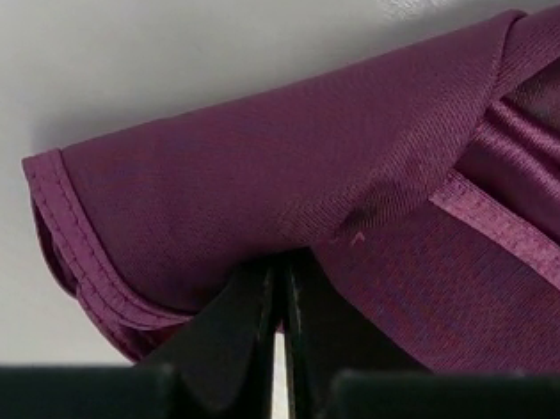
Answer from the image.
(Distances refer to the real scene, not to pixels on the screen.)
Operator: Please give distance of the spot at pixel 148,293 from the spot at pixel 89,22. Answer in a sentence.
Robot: That's roughly 56 mm.
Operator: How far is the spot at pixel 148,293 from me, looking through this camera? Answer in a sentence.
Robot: I'd estimate 137 mm.
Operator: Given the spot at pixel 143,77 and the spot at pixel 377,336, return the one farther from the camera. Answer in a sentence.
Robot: The spot at pixel 143,77 is further away.
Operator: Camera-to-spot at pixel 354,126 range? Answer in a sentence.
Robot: The camera is 130 mm from the spot at pixel 354,126.
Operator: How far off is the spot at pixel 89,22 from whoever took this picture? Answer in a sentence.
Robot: I'd say 141 mm.
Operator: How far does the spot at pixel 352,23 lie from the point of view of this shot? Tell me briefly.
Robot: Around 138 mm.
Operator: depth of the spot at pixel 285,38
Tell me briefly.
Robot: Looks like 140 mm.
